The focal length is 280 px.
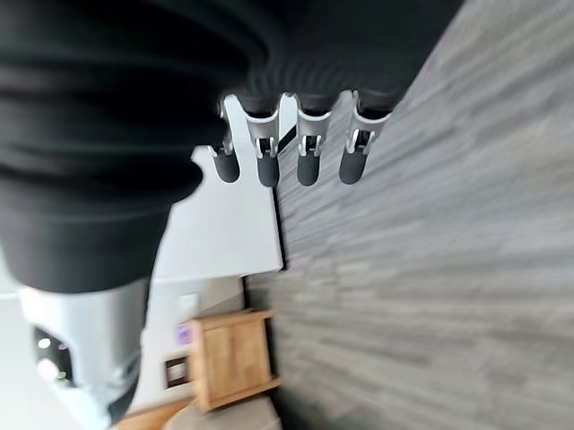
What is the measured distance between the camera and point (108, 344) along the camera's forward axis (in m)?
0.115

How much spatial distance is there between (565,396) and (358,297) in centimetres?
53.0

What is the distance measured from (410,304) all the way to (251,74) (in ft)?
2.895

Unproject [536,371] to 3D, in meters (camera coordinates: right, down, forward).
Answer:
(0.541, 0.293, 0.573)

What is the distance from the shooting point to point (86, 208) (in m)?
0.060

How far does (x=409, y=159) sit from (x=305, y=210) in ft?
1.610

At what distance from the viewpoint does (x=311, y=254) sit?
1.180 m

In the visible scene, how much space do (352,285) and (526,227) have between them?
52.2 cm

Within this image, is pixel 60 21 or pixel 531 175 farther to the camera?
pixel 531 175

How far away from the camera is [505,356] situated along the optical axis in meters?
0.621

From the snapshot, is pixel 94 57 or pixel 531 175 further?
pixel 531 175

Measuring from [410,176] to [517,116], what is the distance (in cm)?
25.6

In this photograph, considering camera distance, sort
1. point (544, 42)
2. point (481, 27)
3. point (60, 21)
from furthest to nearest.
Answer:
point (481, 27) > point (544, 42) > point (60, 21)

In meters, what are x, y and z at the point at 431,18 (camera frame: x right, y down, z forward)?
(0.036, -0.048, 0.064)

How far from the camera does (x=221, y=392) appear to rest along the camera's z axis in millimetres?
1366

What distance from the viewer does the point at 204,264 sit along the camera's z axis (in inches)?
47.73

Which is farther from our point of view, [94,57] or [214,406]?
[214,406]

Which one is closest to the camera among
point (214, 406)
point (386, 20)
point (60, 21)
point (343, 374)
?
point (60, 21)

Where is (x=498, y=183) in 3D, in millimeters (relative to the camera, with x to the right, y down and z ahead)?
(490, -100, 616)

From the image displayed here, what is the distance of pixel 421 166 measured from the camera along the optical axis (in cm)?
76.0

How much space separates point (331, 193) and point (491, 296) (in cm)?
57.8

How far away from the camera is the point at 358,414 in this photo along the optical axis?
3.294 ft

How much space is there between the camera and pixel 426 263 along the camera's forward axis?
76.6cm
